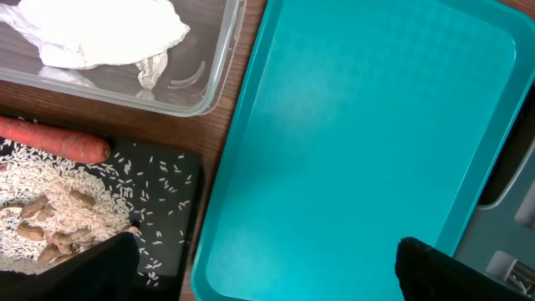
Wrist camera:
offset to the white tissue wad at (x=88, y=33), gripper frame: Left 14.6 cm / up 6.2 cm / forward 16.7 cm.
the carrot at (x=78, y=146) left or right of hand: Left.
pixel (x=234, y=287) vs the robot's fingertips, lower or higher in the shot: Lower.
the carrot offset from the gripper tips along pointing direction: 15.0 cm.
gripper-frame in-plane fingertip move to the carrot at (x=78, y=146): Left 17.2 cm / down 3.2 cm.
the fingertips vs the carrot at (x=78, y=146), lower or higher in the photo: Lower.
